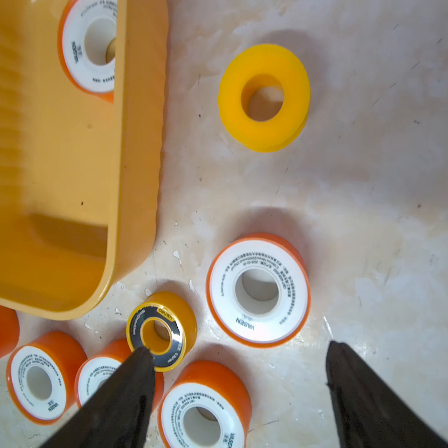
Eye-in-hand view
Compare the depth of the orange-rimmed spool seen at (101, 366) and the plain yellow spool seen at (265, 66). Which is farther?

orange-rimmed spool

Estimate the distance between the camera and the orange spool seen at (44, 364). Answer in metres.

0.229

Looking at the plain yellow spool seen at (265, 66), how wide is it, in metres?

0.058

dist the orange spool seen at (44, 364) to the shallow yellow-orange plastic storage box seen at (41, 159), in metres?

0.176

